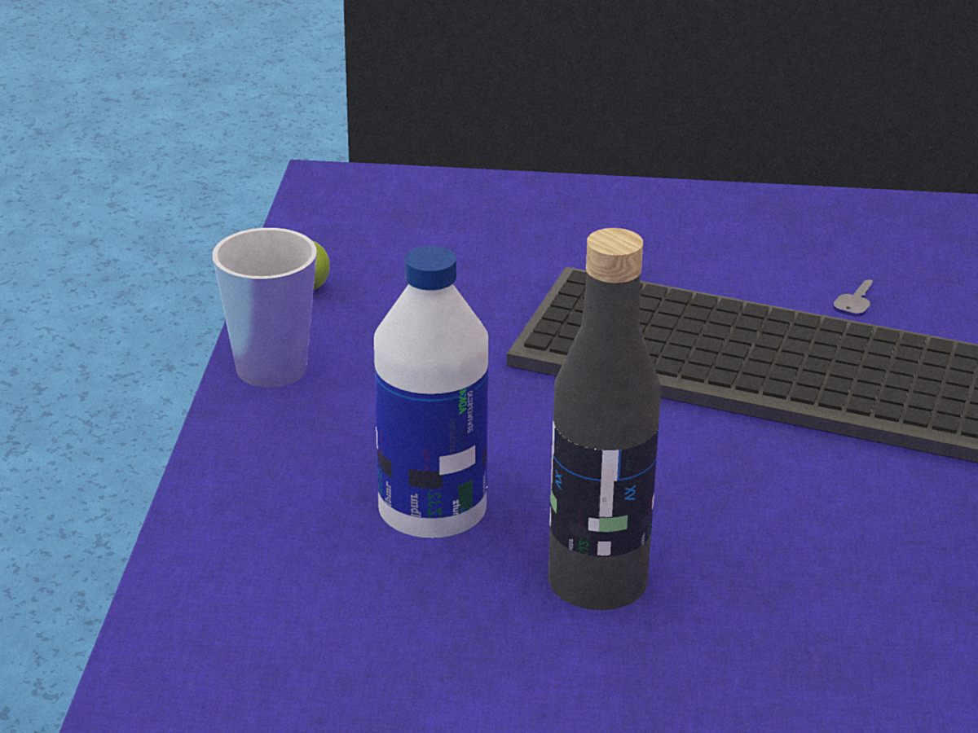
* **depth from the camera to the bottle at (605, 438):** 1.1 m
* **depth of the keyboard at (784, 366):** 1.3 m
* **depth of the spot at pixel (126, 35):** 3.5 m
